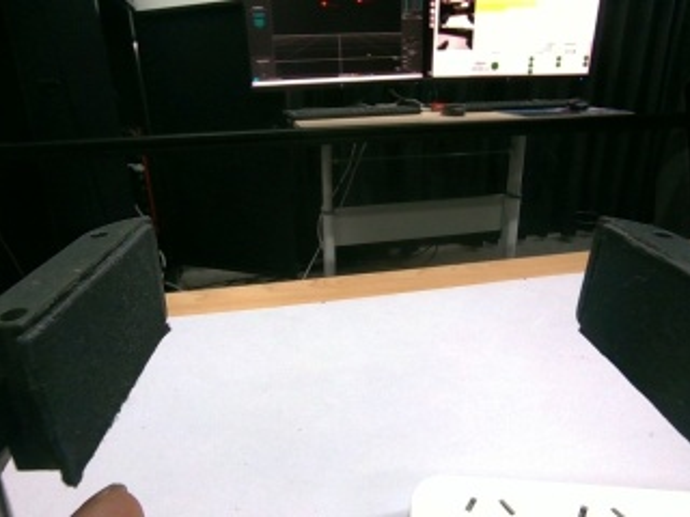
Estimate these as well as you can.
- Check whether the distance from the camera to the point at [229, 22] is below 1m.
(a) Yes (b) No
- b
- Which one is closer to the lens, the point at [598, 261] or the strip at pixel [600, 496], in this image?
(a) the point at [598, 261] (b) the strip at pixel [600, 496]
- a
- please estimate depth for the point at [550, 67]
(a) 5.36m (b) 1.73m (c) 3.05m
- b
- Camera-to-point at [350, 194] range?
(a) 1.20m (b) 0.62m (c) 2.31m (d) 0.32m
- c
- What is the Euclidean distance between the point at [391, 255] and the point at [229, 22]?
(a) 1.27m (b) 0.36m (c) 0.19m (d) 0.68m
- a
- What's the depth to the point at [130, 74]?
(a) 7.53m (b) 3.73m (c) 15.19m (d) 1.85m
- d
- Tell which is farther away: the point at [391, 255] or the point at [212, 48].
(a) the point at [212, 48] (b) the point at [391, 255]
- b
